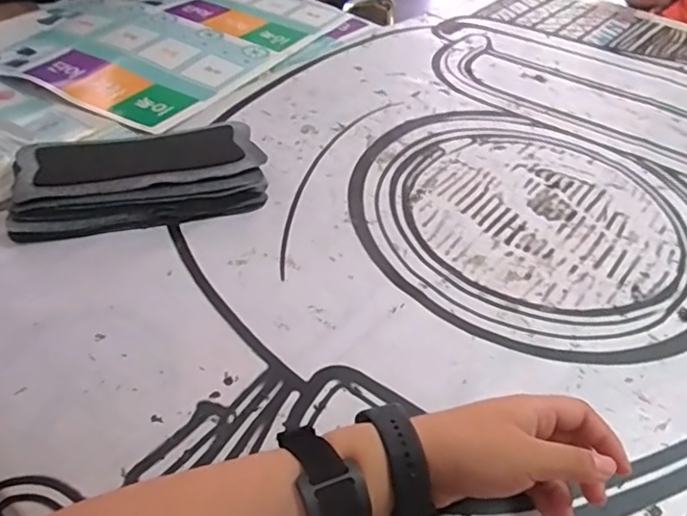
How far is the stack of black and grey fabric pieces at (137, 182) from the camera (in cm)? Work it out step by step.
Endpoints: (8, 206), (265, 176)
True span ≈ 25.2 cm
Apparent span = √((265 - 8)² + (206 - 176)²) = 259 px
Focal length ≈ 570 px
Depth = focal length × true span / apparent span = 570 × 25.2 / 259 = 55.5 cm
